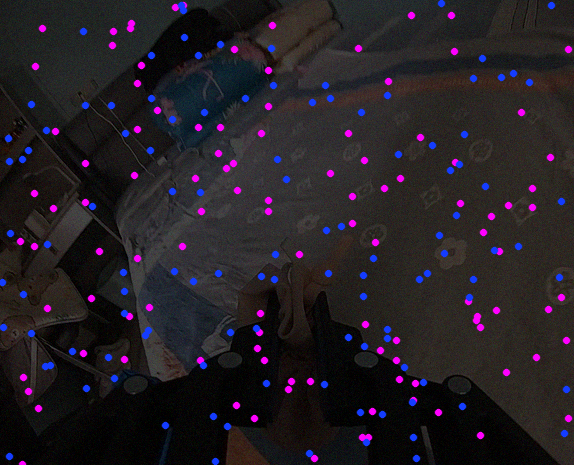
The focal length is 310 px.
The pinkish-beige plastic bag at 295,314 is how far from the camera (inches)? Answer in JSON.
{"estimate_in": 4.2}
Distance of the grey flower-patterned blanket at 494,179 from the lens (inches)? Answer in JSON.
{"estimate_in": 14.5}
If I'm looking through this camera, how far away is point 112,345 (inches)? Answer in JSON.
{"estimate_in": 57.3}
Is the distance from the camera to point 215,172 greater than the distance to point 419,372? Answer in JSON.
{"estimate": true}
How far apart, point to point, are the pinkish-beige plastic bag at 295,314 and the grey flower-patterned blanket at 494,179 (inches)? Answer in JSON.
{"estimate_in": 16.2}
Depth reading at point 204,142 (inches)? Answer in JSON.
{"estimate_in": 56.9}
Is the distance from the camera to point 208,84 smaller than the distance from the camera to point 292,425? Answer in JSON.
{"estimate": false}
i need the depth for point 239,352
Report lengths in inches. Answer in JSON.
{"estimate_in": 3.4}
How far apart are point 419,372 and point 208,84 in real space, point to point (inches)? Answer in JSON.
{"estimate_in": 55.3}
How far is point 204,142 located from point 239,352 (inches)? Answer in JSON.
{"estimate_in": 58.8}
